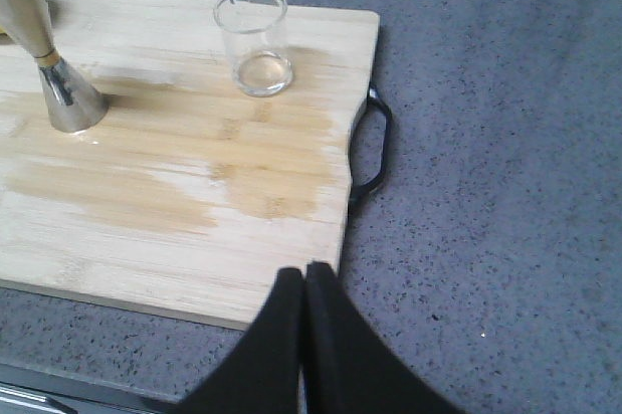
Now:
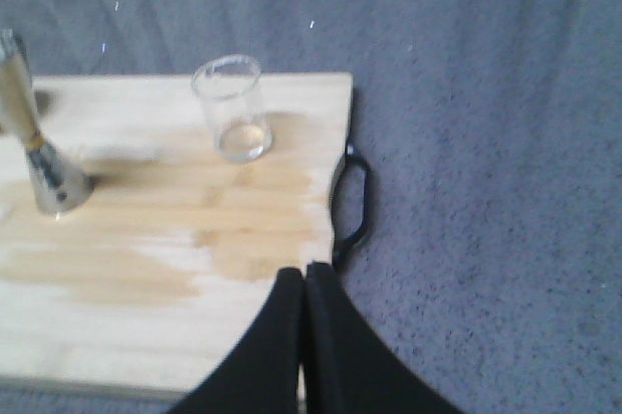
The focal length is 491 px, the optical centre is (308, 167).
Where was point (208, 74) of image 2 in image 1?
[231, 4]
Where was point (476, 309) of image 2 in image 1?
[485, 266]
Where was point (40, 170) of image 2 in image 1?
[54, 86]
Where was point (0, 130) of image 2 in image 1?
[9, 38]
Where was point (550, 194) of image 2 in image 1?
[570, 158]
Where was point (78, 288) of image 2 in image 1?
[94, 210]
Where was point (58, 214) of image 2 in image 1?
[73, 132]
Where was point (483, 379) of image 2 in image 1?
[486, 332]
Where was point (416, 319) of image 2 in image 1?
[425, 268]
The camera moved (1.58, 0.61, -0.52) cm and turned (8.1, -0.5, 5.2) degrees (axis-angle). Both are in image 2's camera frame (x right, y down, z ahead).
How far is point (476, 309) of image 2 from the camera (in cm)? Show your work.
Same point in image 1: (485, 266)
Lens distortion: small
Without the rotation = (485, 266) rotated by (-8.1, 0.5, -5.2) degrees = (508, 324)
Shift in x = 508 − 476 = 32 px
Pixels from centre = 508 − 308 = 200 px
Depth = (focal length × move right − pixels from centre × move ahead) / shift = (491 × 1.58 − 200 × (-0.52)) / 32 = (775.78 − (-104)) / 32 = 879.78 / 32 = 27.5 cm
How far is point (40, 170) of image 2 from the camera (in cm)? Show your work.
Same point in image 1: (54, 86)
Lens distortion: small
Without the rotation = (54, 86) rotated by (-8.1, 0.5, -5.2) degrees = (59, 179)
Shift in x = 59 − 40 = 19 px
Pixels from centre = 59 − 308 = -249 px
Depth = (focal length × move right − pixels from centre × move ahead) / shift = (491 × 1.58 − (-249) × (-0.52)) / 19 = (775.78 − 129.48) / 19 = 646.3 / 19 = 34.0 cm
